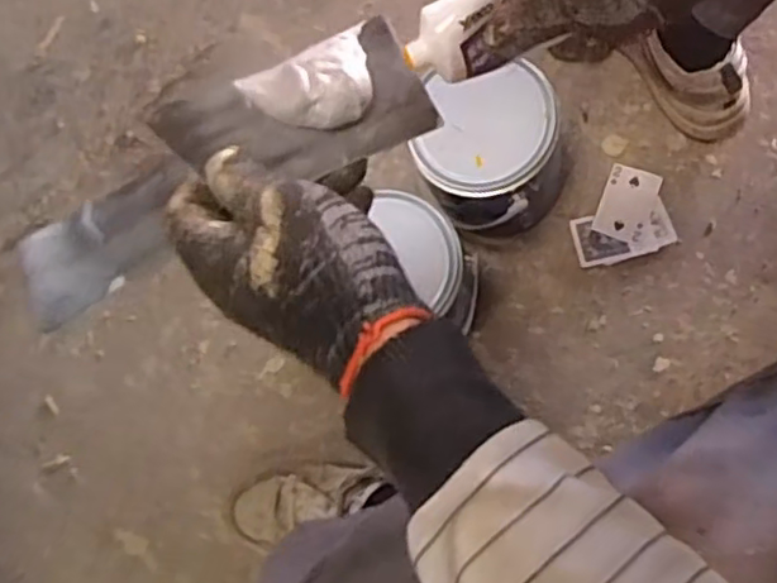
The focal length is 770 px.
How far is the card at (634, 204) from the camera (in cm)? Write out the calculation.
Edge pixels: (637, 168), (637, 254)
Physical size ≈ 9.3 cm
Apparent size = 254 - 168 = 86 px
Distance from the camera = focal length · physical size / apparent size = 770 · 9.3 / 86 = 83.3 cm
